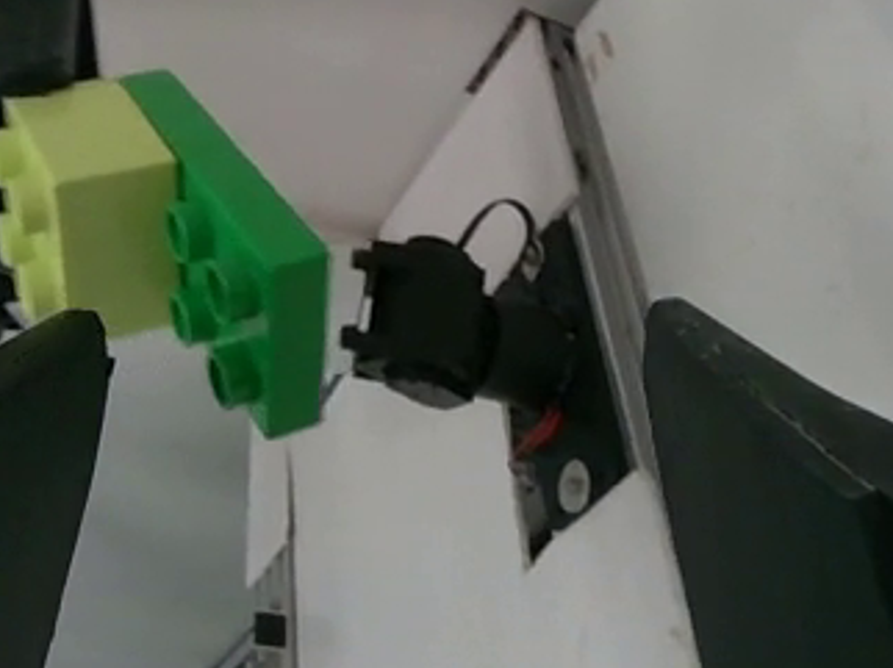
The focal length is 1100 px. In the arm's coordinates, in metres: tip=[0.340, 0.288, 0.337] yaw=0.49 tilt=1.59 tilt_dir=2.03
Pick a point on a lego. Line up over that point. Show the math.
Lego: pixel (250, 300)
Going straight down, the gripper lands at: (374, 324)
Offset right in the picture ≈ -0.008 m
Offset up in the picture ≈ 0.003 m
Picture right, in the arm's axes = (cos(yaw), sin(yaw)) = (cos(0.49), sin(0.49)) = (0.882, 0.471)
Picture up, in the arm's axes = (-sin(yaw), cos(yaw)) = (-0.471, 0.882)
Move = offset right × picture right + offset up × picture up = -0.008 × (0.882, 0.471) + 0.003 × (-0.471, 0.882) = (-0.008, -0.001) m
Target = tip + move = (0.340, 0.288) + (-0.008, -0.001) = (0.332, 0.287) m
Distance to move = √((-0.008)² + (-0.001)²) = 0.008 m
Lined up to begin with (within 0.02 m)? 0.008 < 0.02, so yes
